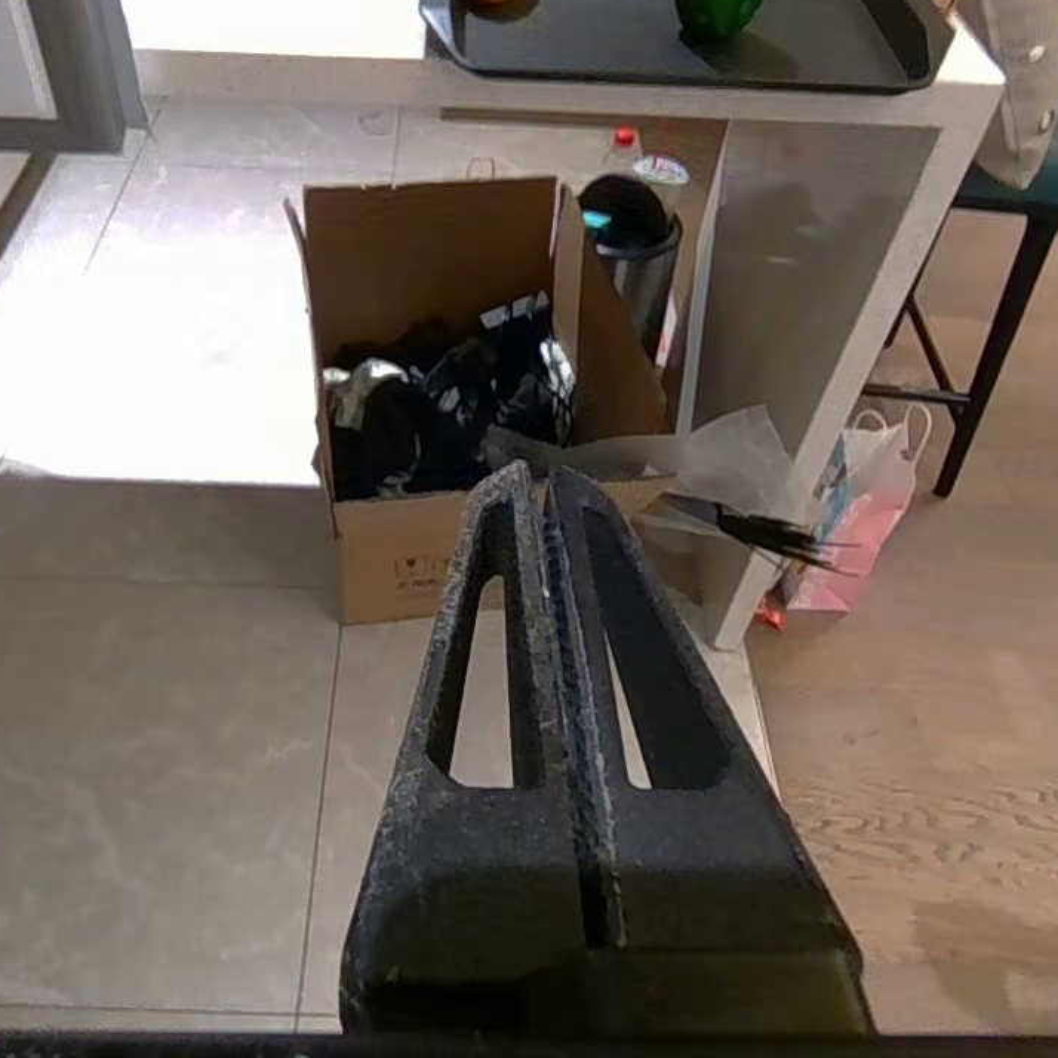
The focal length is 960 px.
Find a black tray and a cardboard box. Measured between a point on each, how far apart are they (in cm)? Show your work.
Black tray: at (833, 40), depth: about 77.0 cm
Cardboard box: at (426, 252), depth: about 149.8 cm
Gap in the image plane: about 35.4 cm
Depth gap = 149.8 - 77.0 = 72.8 cm
Total distance = sqrt(gap in the image plane^2 + depth gap^2) = sqrt(35.4^2 + 72.8^2) = 81.0 cm
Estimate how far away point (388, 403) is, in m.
1.48
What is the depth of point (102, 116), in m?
0.71
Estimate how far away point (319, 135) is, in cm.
223.4
